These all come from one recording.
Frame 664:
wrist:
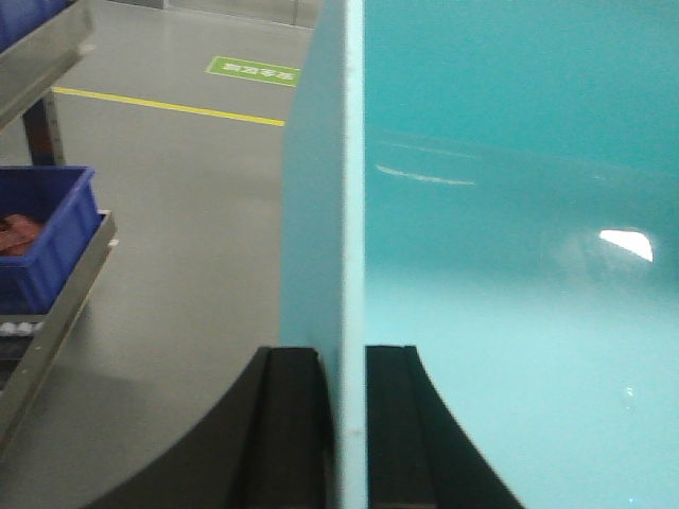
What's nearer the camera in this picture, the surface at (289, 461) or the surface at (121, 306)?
the surface at (289, 461)
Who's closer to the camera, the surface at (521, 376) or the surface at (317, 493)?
the surface at (317, 493)
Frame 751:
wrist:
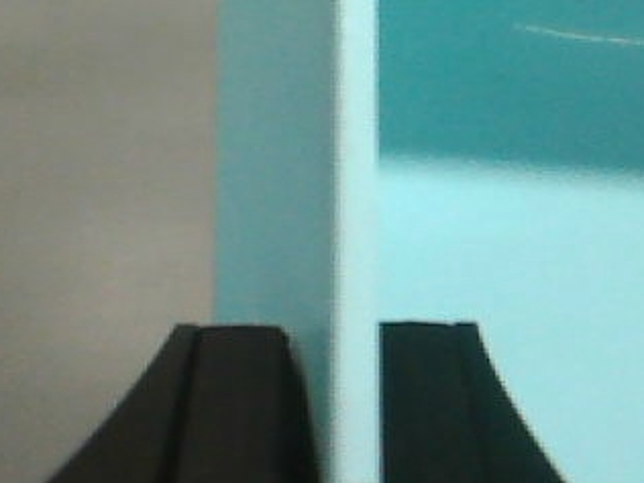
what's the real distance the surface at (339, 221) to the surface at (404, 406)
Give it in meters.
0.019 m
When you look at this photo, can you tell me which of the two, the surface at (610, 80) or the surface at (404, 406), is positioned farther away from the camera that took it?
the surface at (610, 80)
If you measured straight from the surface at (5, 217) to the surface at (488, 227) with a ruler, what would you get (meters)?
1.361 m
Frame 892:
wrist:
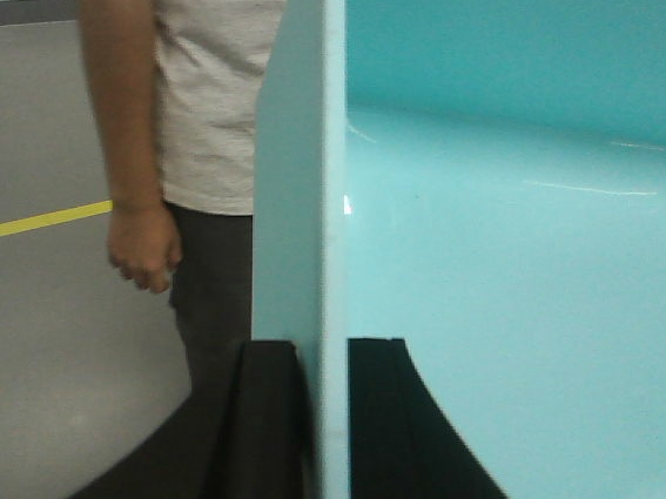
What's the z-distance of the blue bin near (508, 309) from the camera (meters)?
0.237 m
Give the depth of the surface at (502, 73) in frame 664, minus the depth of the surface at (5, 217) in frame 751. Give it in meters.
-1.255 m
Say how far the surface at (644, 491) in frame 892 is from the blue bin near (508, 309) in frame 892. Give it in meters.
0.080 m
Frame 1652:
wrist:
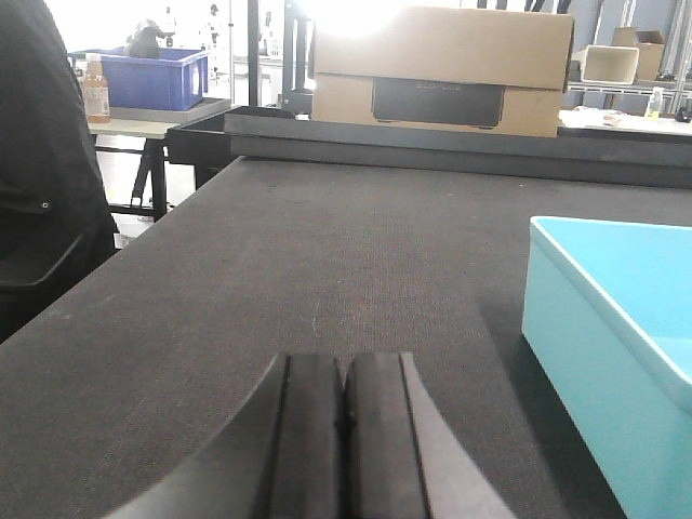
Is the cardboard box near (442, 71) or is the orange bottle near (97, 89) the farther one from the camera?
the orange bottle
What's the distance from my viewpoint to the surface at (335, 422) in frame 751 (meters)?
0.093 m
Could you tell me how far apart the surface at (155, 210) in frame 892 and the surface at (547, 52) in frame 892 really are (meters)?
0.574 m
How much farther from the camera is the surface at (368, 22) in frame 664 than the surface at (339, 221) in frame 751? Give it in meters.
0.136 m
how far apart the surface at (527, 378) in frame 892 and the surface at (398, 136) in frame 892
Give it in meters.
0.109 m
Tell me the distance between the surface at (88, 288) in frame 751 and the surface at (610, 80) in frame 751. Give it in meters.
1.306 m
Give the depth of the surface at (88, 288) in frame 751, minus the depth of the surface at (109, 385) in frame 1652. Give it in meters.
1.117 m
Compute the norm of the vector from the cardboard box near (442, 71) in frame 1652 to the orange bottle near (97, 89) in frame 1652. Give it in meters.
0.924 m
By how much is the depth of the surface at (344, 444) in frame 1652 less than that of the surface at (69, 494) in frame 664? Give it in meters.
1.094 m
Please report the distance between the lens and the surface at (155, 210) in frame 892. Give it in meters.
0.716 m
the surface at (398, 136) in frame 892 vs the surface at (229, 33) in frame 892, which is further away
the surface at (229, 33) in frame 892
